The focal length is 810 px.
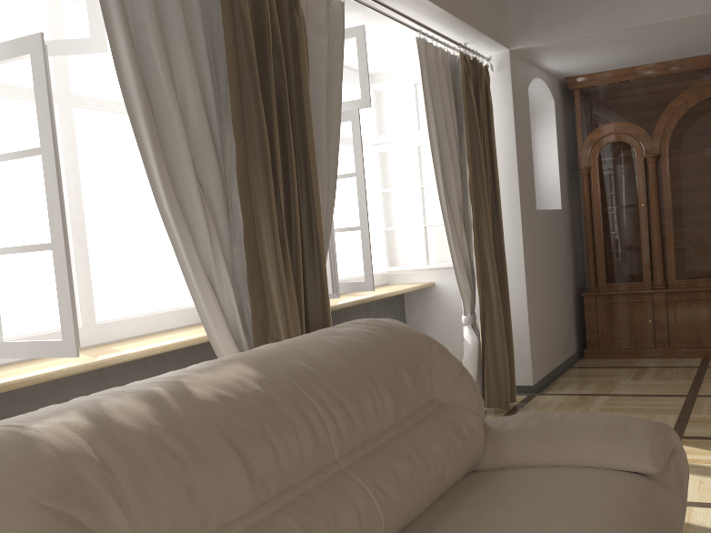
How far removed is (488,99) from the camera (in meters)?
5.18

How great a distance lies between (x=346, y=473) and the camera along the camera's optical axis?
1.73 metres

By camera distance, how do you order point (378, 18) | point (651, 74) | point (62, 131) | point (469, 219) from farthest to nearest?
point (651, 74), point (469, 219), point (378, 18), point (62, 131)

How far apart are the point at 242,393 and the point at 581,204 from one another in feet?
19.7

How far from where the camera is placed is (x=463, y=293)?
489 centimetres

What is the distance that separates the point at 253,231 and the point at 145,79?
603mm

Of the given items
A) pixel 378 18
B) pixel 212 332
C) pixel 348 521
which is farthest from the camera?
pixel 378 18

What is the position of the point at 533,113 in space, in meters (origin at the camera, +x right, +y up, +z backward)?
(1.43, 1.23, -6.51)

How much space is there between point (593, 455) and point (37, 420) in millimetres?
1497

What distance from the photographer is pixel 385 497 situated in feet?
5.74

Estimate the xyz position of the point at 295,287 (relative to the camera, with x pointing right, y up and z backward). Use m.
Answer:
(-0.22, -0.08, -3.03)

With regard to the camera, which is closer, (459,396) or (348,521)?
(348,521)

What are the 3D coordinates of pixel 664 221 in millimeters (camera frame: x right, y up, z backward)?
(2450, 357, -6380)

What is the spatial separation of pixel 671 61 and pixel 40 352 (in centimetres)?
538

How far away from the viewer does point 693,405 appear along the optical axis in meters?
4.72

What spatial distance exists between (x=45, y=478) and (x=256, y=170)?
1707 mm

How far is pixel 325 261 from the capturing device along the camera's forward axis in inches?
122

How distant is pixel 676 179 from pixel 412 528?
5.14m

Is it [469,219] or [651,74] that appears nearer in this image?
[469,219]

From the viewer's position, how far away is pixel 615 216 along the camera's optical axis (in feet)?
21.3

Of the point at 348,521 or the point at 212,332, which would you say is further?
the point at 212,332

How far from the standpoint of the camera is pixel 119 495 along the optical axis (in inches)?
48.5

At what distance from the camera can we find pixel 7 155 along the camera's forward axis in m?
2.37
